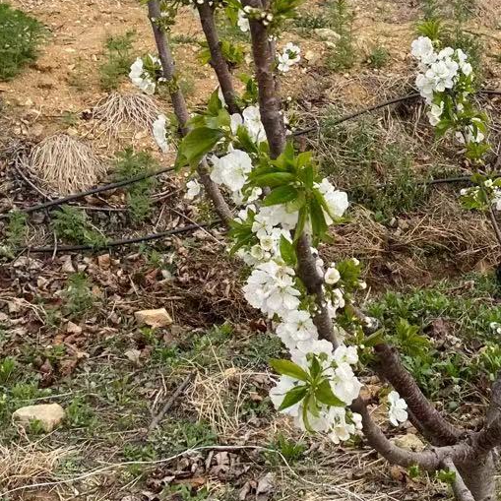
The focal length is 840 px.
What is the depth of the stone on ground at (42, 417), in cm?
343.9
